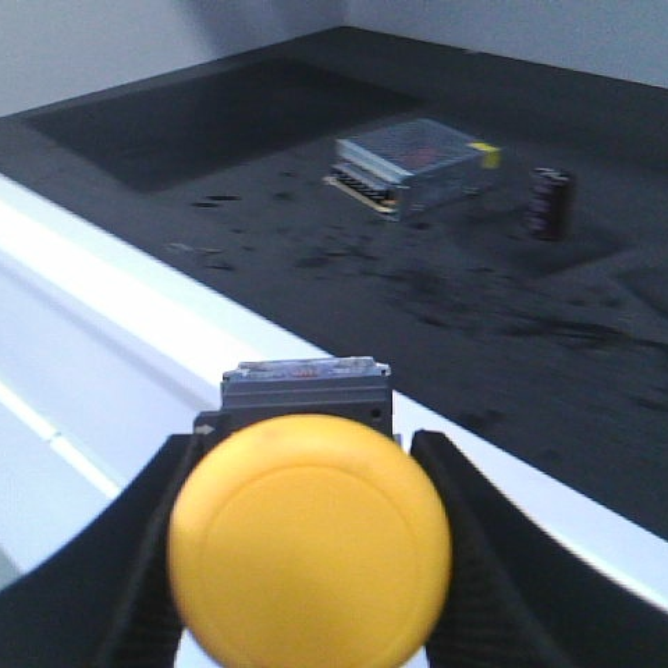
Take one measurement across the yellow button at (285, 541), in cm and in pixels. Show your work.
Real span ≈ 3.6 cm
Edge pixels: (169, 541), (450, 541)
Span in the image = 450 - 169 = 281 px
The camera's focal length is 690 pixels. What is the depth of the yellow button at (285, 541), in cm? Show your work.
Depth = focal length × real span / span in the image = 690 × 3.6 / 281 = 8.8 cm
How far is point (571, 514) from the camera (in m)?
0.31
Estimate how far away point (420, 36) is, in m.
1.11
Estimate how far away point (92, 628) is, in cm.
6.5
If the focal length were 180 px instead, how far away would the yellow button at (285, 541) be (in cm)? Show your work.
Depth = focal length × real span / span in the image = 180 × 3.6 / 281 = 2.3 cm
